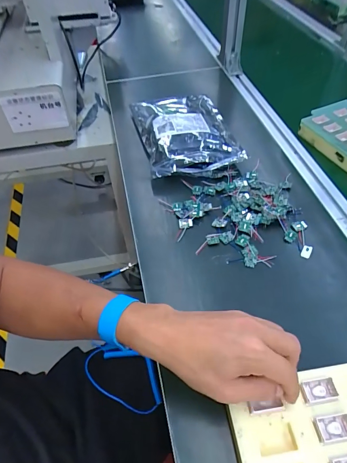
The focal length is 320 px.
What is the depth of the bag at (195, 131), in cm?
61.0
